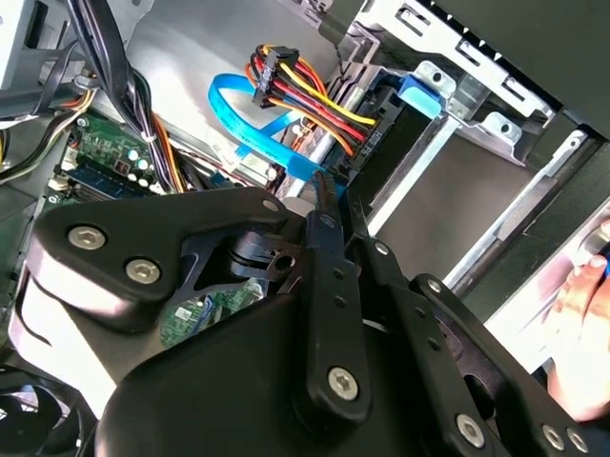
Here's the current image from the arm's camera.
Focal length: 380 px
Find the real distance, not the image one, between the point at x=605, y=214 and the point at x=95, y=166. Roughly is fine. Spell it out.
forty-five centimetres
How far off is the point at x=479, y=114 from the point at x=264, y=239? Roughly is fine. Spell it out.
ten centimetres
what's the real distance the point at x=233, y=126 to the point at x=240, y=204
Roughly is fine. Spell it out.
seven centimetres
